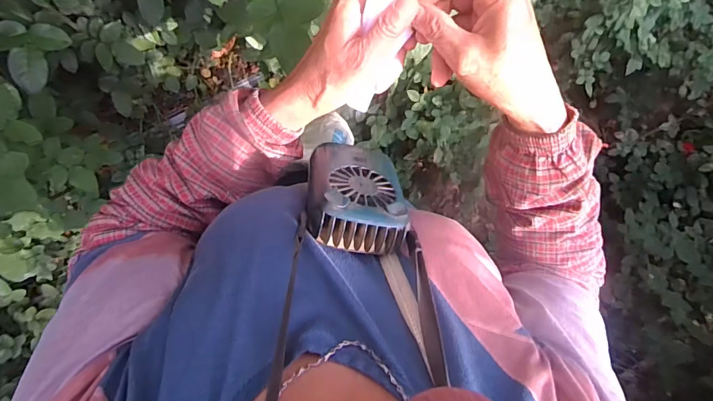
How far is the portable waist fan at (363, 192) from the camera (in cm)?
35.9
